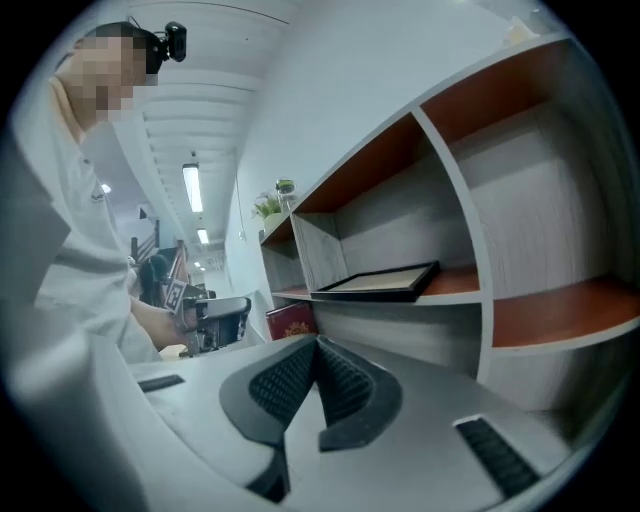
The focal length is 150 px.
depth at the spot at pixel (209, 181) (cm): 188.3
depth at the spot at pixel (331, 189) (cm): 27.8
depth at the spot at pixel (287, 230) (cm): 47.5
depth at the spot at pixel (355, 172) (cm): 23.5
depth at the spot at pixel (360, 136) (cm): 30.4
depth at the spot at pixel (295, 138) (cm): 51.0
